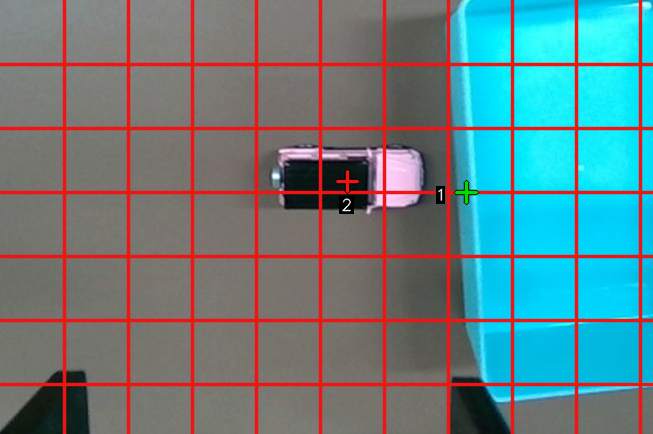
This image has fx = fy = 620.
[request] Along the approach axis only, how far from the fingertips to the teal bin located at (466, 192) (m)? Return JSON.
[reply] {"value_m": 0.343}
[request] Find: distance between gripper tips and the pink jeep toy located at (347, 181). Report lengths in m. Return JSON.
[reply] {"value_m": 0.357}
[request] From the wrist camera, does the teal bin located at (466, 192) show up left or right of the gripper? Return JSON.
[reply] {"value": "right"}
